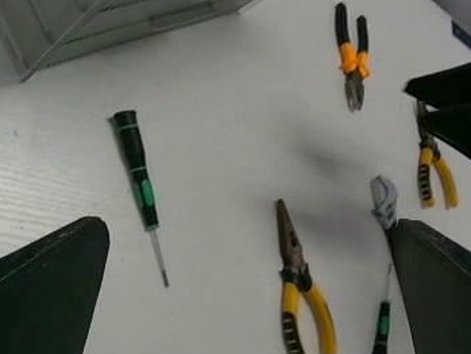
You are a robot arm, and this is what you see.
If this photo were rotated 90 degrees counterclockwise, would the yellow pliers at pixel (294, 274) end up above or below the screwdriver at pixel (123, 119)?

Above

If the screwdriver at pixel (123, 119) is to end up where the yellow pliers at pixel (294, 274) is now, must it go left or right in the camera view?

Right

